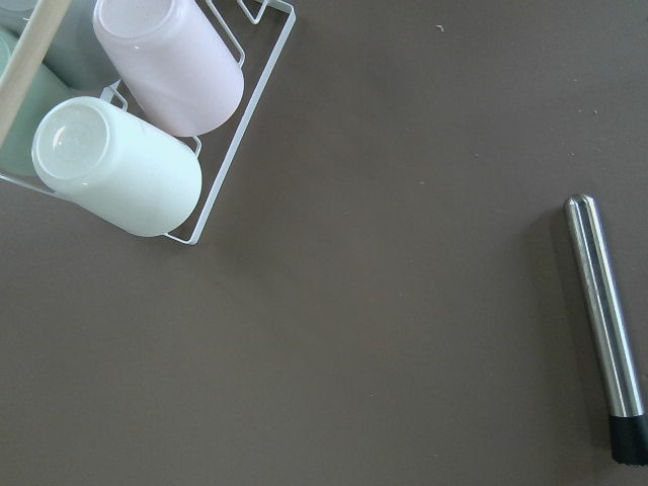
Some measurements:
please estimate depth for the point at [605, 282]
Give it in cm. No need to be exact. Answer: Its depth is about 36 cm.
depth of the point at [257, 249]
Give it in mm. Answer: I'd estimate 406 mm.
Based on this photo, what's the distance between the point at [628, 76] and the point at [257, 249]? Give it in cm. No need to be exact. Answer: Close to 35 cm.
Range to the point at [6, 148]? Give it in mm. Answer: It's about 302 mm away.
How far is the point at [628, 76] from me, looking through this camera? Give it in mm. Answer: Depth: 394 mm.
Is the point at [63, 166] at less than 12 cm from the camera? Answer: No.
